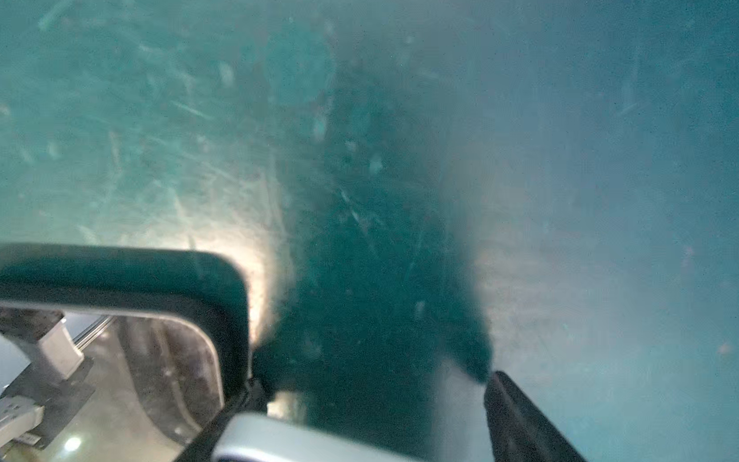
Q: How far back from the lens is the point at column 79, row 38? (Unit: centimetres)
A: About 6.1 centimetres from the camera.
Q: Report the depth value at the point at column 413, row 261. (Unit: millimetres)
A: I'd say 83 millimetres.
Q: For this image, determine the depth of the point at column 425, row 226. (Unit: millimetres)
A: 79 millimetres from the camera.
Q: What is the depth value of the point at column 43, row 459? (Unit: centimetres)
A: Somewhere near 9.4 centimetres.
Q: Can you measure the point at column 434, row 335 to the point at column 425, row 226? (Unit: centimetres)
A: Just about 3.4 centimetres.
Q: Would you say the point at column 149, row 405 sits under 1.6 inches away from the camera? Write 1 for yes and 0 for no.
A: 0
